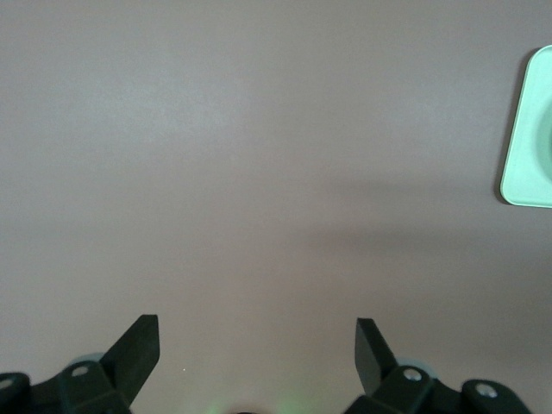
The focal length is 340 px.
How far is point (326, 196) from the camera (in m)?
0.596
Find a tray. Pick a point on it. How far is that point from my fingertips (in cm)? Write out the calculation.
Where the fingertips would meet: pixel (257, 337), depth ≈ 16.4 cm
Tray: pixel (529, 138), depth ≈ 57.4 cm
Ahead = object depth − fingertip depth = 57.4 − 16.4 = 41.0 cm
Right of the fingertips ≈ 44.5 cm
Down from the fingertips ≈ -18.8 cm
Distance = √(ahead² + right² + down²) = √(41.0² + 44.5² + (-18.8)²) = 63.4 cm
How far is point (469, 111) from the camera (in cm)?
56.9
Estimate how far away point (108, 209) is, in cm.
60.1
